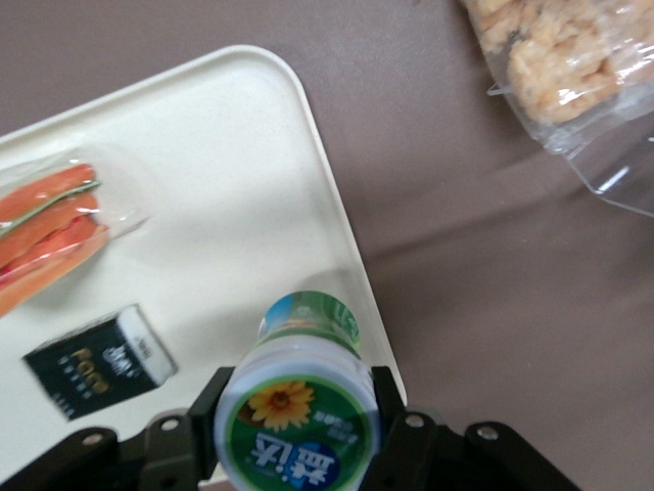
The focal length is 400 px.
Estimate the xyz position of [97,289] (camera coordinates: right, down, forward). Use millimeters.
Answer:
(-156, 29, 261)

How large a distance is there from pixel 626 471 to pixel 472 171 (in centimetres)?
25.8

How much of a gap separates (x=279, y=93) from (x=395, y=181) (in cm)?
8.5

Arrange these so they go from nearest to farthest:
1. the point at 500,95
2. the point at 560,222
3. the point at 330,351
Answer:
the point at 330,351 → the point at 500,95 → the point at 560,222

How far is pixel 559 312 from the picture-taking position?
0.258m

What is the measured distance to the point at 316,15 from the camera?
0.214 metres

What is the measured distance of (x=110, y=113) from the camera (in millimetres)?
229

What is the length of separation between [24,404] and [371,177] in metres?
0.301

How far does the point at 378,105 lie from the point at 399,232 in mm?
77

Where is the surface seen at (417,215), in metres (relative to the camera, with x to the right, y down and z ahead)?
(0.053, -0.019, 0.243)

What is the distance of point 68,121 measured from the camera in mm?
229

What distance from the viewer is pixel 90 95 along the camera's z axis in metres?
0.229

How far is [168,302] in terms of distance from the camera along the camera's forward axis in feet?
0.859

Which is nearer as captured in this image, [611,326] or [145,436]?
[145,436]

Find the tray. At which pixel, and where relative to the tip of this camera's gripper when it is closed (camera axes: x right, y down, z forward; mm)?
(236, 184), offset (-48, -91, 84)

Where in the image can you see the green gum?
(298, 412)

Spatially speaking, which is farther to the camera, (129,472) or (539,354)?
(539,354)

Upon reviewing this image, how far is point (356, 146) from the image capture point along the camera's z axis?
9.16 inches

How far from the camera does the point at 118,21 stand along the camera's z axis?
0.218 metres
